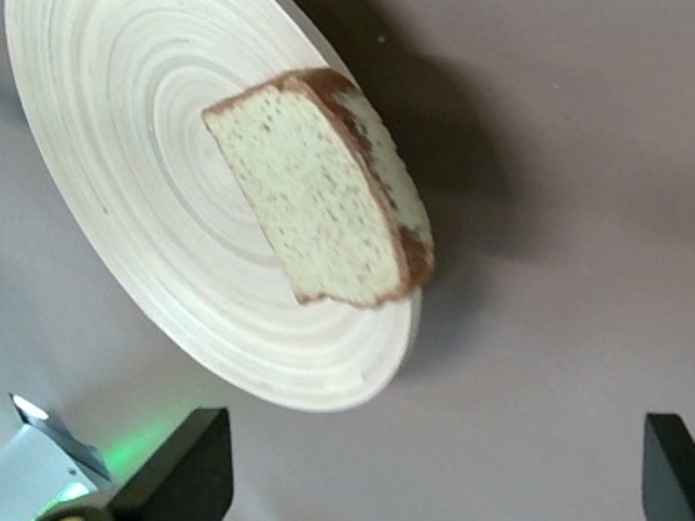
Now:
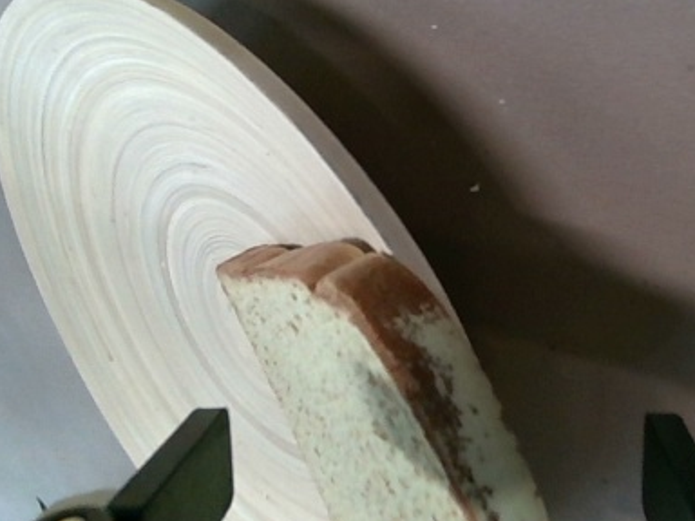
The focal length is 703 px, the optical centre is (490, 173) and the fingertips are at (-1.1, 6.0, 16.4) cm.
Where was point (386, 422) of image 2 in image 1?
[329, 164]
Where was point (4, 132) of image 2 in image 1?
[18, 28]
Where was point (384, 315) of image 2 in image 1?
[326, 92]
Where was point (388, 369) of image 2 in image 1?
[329, 121]
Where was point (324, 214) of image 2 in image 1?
[281, 58]
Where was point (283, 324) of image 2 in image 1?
[257, 131]
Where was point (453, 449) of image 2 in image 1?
[368, 163]
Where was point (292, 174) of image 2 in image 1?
[258, 32]
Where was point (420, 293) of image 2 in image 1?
[346, 83]
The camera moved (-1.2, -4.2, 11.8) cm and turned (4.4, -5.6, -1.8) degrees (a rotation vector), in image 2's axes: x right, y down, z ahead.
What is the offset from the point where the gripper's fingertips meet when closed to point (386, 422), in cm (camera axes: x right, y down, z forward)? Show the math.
Same point in image 1: (329, 164)
Lens distortion: small
Without the rotation = (329, 164) rotated by (-4.4, 5.6, 1.8) degrees = (399, 214)
Shift in y = 214 - 422 = -208 px
Pixels from centre = 214 - 173 = 41 px
Depth = (focal length * move down - pixels from centre * move ahead) / shift = (703 * (-4.2) - 41 * 11.8) / (-208) = (-2952.6 - 483.8) / (-208) = -3436.4 / (-208) = 16.5 cm
Right of the camera = (x - centre x) * depth / focal length = (386 - 490) * 16.5 / 703 = -2.4 cm
Down from the camera = (y - centre y) * depth / focal length = (422 - 173) * 16.5 / 703 = 5.8 cm
Offset = (right, down, depth) - fingertips = (-2.4, 5.8, 16.5) - (-1.1, 6.0, 16.4) = (-1.3, -0.2, 0.1) cm
Between the fingers? yes
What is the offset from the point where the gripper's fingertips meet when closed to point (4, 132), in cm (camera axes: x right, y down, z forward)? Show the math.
Same point in image 1: (18, 28)
Lens distortion: small
Without the rotation = (18, 28) rotated by (-4.4, 5.6, 1.8) degrees = (121, 77)
Shift in x = 121 - 4 = 117 px
Pixels from centre = 121 - 490 = -369 px
Depth = (focal length * move right - pixels from centre * move ahead) / shift = (703 * (-1.2) - (-369) * 11.8) / 117 = (-843.6 - (-4354.2)) / 117 = 3510.6 / 117 = 30.0 cm
Right of the camera ~ -21.0 cm
Down from the camera ~ -1.8 cm
Offset = (right, down, depth) - fingertips = (-21.0, -1.8, 30.0) - (-1.1, 6.0, 16.4) = (-19.9, -7.8, 13.6) cm
Between the fingers? no
